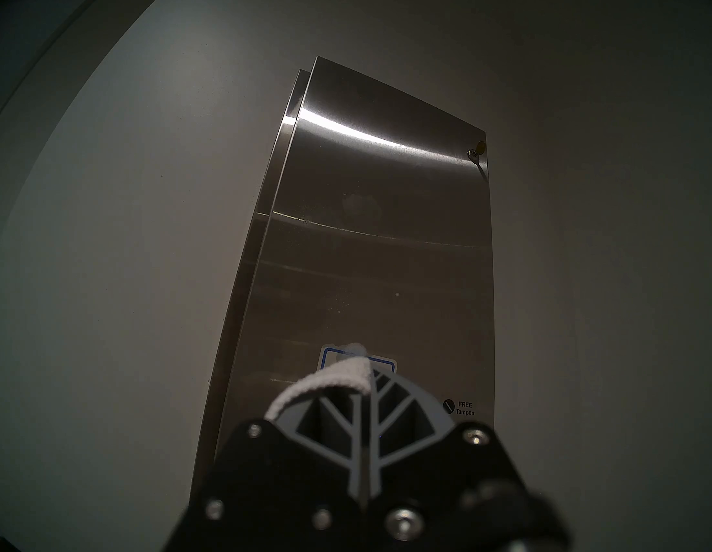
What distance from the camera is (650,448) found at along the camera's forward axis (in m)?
0.415

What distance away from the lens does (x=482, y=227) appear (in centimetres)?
44.4

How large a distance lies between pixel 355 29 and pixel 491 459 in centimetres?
72.2

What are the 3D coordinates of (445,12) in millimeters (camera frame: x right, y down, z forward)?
(230, -692, 729)

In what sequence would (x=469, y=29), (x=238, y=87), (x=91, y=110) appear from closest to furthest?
(x=91, y=110)
(x=238, y=87)
(x=469, y=29)

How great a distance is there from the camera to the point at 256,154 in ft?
1.342

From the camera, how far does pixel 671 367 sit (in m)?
0.412

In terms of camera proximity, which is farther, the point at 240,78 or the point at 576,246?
the point at 576,246

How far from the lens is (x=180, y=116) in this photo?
38.6 cm

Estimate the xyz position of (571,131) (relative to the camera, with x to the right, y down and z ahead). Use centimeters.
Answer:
(49.0, -33.4, 64.6)

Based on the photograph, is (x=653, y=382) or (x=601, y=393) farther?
(x=601, y=393)

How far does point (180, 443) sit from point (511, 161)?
2.347 ft

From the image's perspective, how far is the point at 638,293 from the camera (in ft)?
1.572

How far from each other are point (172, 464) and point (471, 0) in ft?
4.215

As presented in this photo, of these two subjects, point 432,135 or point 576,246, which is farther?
point 576,246

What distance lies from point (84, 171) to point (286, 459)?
16.89 inches

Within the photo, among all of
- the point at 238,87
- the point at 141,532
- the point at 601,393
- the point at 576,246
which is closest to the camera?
the point at 141,532

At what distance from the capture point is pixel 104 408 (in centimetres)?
26.9

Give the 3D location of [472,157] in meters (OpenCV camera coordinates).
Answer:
(0.183, -0.188, 0.482)

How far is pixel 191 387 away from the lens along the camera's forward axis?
304 millimetres

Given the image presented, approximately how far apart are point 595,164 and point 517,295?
0.359m

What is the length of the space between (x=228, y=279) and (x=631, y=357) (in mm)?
652

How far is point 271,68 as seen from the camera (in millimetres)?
461
